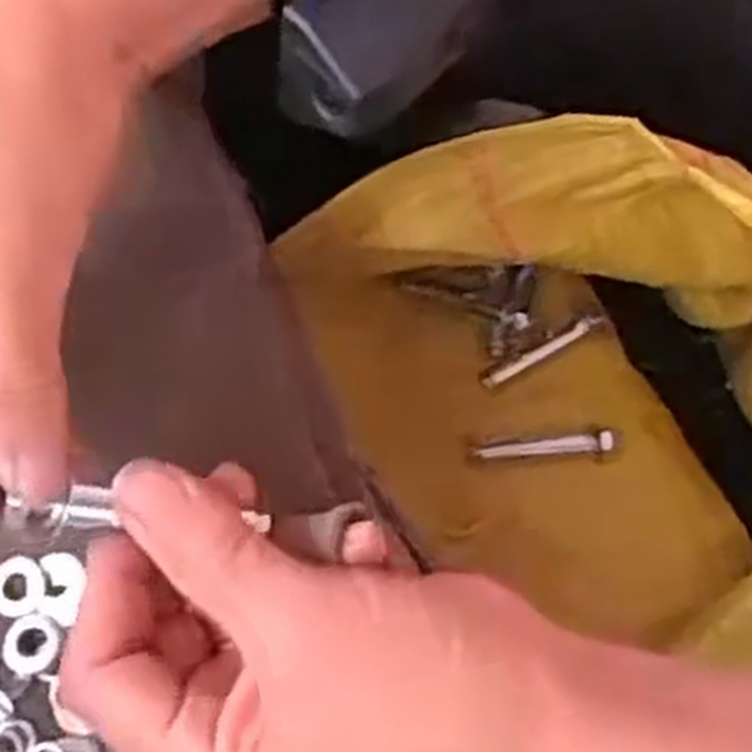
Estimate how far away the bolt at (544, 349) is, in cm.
49.8
